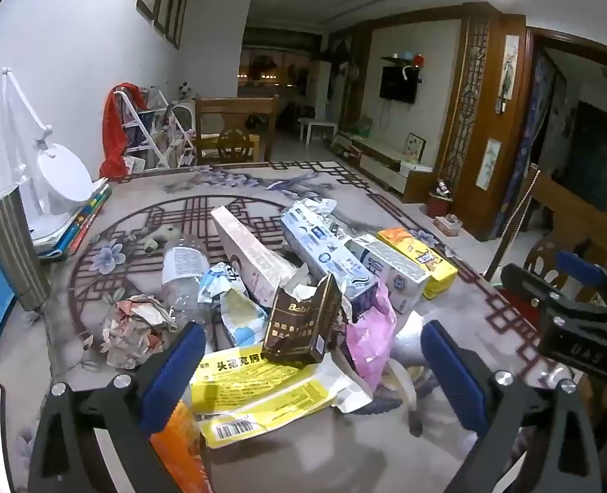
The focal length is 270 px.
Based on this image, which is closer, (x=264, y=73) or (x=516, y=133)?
(x=516, y=133)

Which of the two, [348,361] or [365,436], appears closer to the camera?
[365,436]

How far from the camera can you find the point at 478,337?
0.276 meters

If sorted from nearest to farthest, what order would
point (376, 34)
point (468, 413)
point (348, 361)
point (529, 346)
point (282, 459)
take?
1. point (468, 413)
2. point (282, 459)
3. point (348, 361)
4. point (529, 346)
5. point (376, 34)

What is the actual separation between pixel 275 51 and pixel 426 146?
12.832ft

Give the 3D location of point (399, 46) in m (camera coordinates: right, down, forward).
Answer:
(1.247, -2.669, 2.618)

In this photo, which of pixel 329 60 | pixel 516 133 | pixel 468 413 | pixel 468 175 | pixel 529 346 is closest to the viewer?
pixel 468 413

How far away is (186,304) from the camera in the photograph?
0.242 metres

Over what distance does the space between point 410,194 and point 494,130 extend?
1.153 metres

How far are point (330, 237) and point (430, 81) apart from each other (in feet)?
10.120

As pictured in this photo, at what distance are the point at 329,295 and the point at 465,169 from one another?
2.590 metres

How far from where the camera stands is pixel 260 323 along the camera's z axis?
0.263 m

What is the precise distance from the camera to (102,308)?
0.857 ft

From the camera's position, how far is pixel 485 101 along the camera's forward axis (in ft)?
5.693

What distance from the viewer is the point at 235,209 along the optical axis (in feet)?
1.664

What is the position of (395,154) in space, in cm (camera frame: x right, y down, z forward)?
(110.4, -111.8, 294.4)

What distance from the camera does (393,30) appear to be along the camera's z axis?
8.595ft

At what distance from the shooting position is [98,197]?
1.531ft

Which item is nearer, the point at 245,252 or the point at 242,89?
the point at 245,252

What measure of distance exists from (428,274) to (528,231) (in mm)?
3479

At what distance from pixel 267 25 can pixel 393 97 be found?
3113mm

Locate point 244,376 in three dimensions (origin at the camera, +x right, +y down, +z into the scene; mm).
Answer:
(-48, 104, 191)

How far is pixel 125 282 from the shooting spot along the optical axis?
307 mm
